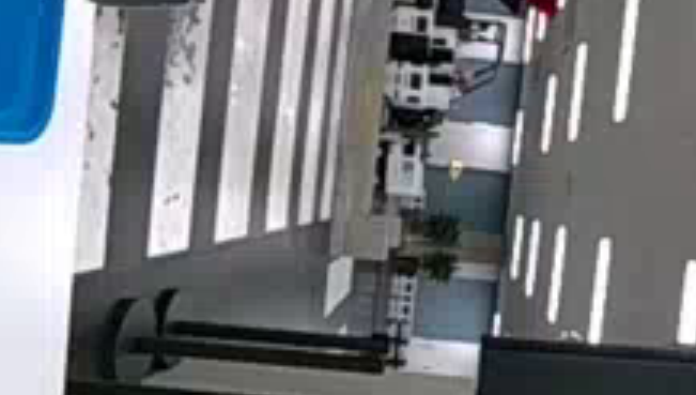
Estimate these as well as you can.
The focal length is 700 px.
How far is it from point (158, 313) over to point (303, 36), in cm? Number only.
241
what is distance of point (540, 223) to the camera
Answer in cm. Number only.
1000
Tell me the distance between point (245, 178) and point (540, 223). Answer in cm. Number only.
722
